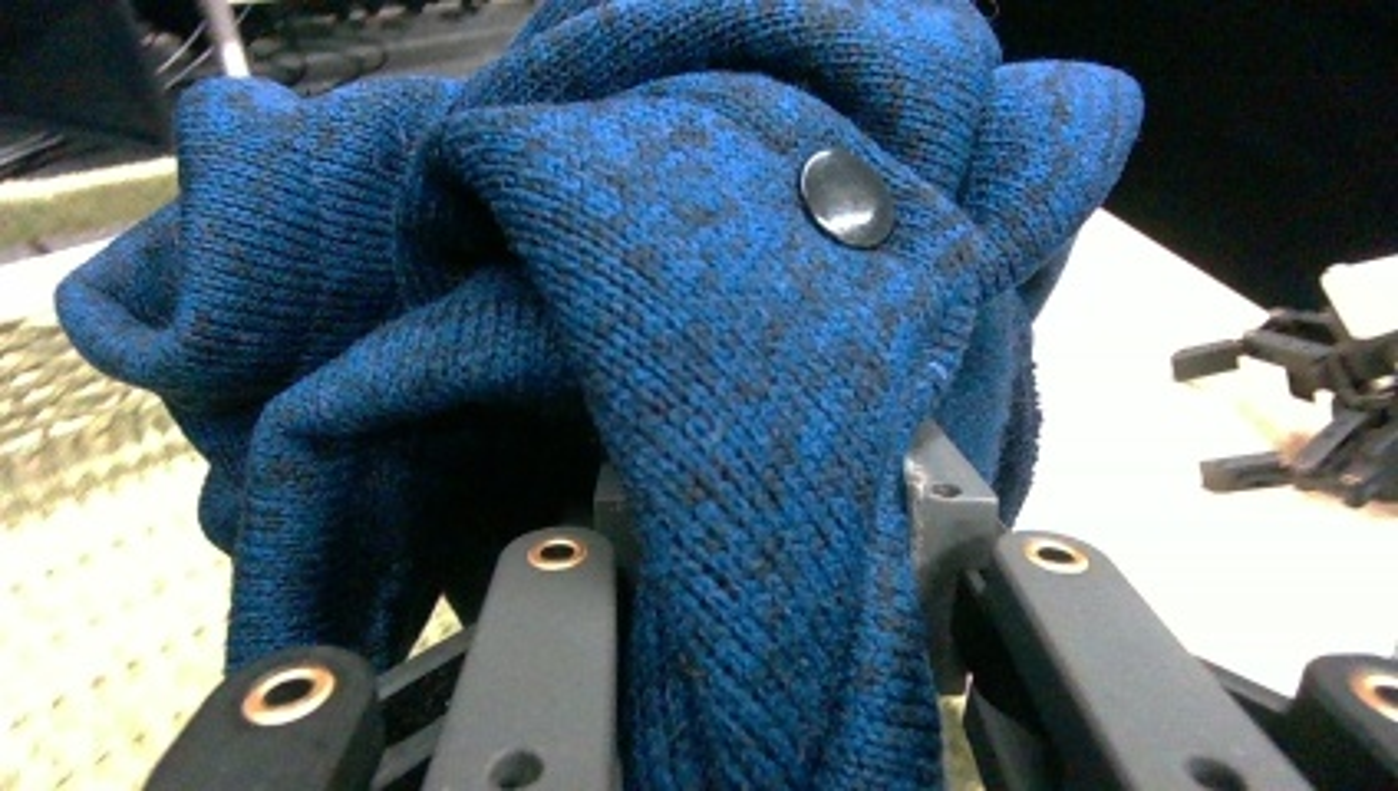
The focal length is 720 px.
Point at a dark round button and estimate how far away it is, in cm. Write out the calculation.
Position in the image: (845, 196)
Opposite edges: (808, 160), (885, 237)
Span in the image = √((885 - 808)² + (237 - 160)²) = 109 px
Real span ≈ 1.1 cm
Depth = focal length × real span / span in the image = 720 × 1.1 / 109 = 7.3 cm
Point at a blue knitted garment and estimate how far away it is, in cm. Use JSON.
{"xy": [492, 278], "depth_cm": 8.0}
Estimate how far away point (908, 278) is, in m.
0.072
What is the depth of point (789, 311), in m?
0.068
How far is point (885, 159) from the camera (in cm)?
7.5
